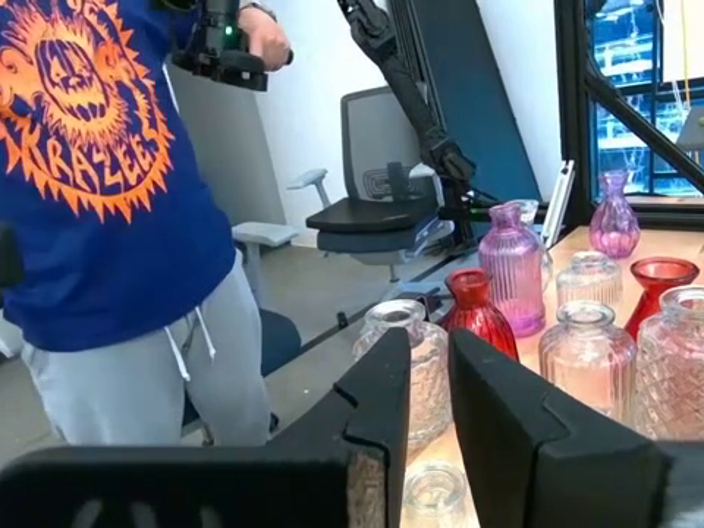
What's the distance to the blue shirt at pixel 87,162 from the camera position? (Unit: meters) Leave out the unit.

0.6

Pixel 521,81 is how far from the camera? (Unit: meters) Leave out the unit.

3.3

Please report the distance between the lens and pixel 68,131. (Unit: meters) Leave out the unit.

0.5

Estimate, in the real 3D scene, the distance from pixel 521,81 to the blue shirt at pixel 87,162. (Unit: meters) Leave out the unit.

3.3

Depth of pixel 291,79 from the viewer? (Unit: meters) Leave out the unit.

3.4

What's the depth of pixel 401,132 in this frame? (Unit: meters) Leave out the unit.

2.2

